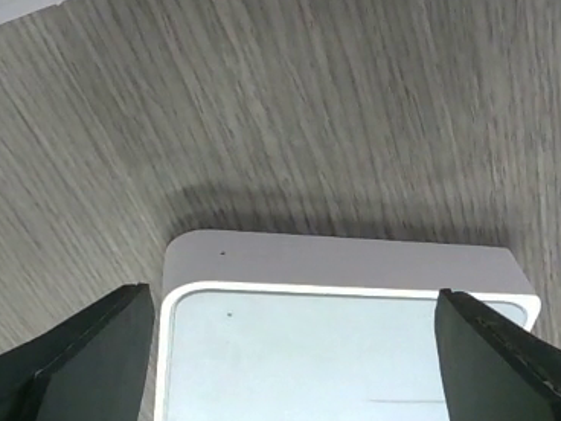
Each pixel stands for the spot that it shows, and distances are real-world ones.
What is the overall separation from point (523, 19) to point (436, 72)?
0.02 metres

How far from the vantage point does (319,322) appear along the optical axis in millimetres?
170

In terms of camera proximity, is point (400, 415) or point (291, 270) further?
point (400, 415)

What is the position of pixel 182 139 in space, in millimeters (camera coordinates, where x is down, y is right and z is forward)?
(-18, -24, 165)

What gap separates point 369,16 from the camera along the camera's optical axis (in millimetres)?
151

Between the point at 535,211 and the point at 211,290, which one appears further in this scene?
the point at 535,211

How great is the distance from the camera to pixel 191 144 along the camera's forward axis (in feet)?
0.54

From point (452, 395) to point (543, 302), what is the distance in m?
0.09

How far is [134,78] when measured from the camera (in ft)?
0.51

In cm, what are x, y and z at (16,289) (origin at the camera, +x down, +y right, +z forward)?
(2.2, -7.3, 18.6)

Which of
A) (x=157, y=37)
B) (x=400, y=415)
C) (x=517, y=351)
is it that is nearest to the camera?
(x=517, y=351)

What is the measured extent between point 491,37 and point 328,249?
6.8 cm

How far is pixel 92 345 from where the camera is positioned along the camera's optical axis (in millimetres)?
109

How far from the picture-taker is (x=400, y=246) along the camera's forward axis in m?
0.19

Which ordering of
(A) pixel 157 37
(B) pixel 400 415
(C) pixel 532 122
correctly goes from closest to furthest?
(A) pixel 157 37
(C) pixel 532 122
(B) pixel 400 415

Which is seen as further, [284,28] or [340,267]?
[340,267]

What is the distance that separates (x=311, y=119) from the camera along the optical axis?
0.17 metres

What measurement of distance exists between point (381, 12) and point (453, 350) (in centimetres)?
7.7

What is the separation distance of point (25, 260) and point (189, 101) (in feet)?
0.21

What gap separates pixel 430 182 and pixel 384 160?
15 millimetres

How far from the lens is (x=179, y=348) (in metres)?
0.17

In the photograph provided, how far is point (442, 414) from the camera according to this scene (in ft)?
0.64

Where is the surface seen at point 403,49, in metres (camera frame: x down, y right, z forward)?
(-0.038, 0.029, 0.157)
